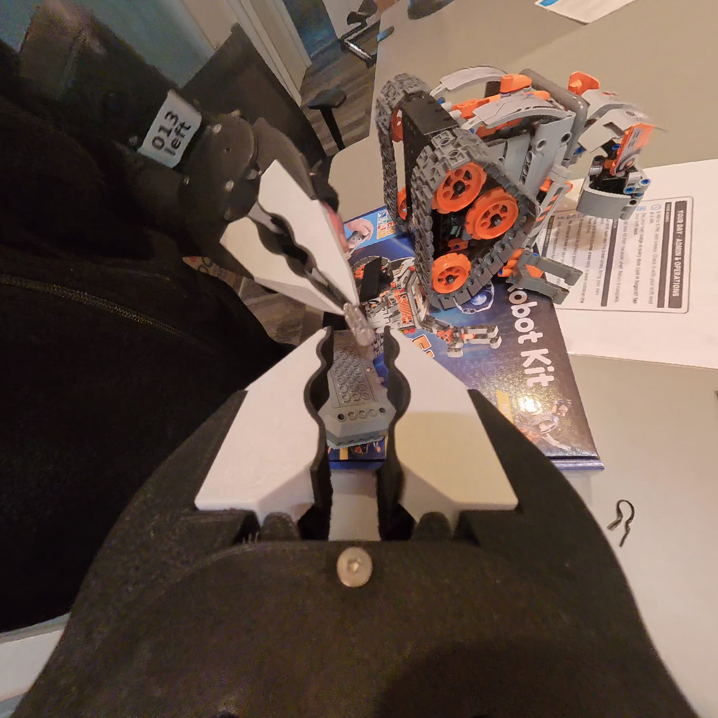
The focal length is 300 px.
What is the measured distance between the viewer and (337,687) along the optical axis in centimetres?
3.8

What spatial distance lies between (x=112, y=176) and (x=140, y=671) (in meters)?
0.40

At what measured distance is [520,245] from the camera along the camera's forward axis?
0.23m

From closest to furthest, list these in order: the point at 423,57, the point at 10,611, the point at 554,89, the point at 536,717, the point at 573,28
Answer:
1. the point at 536,717
2. the point at 10,611
3. the point at 554,89
4. the point at 573,28
5. the point at 423,57

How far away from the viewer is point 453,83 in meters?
0.22

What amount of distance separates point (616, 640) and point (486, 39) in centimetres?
123.8

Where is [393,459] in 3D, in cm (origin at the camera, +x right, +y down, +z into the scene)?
(0.8, 2.4, 7.2)

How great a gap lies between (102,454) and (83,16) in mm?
222

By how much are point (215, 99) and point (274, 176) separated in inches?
61.57

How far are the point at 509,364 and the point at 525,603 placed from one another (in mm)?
211

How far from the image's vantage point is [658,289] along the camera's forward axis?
25.9cm

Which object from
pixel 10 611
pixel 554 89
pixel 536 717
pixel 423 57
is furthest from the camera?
pixel 423 57

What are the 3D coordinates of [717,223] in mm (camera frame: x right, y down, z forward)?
(310, -118, 261)

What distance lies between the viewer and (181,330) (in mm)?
265

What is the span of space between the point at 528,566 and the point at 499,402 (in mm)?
187

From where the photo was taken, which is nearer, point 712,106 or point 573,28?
point 712,106

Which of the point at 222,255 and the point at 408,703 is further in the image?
the point at 222,255

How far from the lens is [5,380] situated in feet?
0.56

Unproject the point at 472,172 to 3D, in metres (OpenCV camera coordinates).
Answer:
(0.072, -0.118, 0.191)

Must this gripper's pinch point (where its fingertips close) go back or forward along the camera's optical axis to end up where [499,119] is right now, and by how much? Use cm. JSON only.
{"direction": "forward", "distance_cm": 3.2}

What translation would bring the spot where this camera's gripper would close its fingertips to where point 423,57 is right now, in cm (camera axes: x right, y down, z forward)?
(20.0, -92.8, 78.9)

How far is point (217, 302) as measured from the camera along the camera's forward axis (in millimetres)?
326

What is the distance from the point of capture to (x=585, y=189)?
0.25 metres

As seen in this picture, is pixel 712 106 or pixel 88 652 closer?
pixel 88 652

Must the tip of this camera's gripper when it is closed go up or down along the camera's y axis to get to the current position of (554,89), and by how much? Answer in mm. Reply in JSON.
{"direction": "up", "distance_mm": 170}

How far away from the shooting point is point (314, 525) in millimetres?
283

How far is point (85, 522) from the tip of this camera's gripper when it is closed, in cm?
21.1
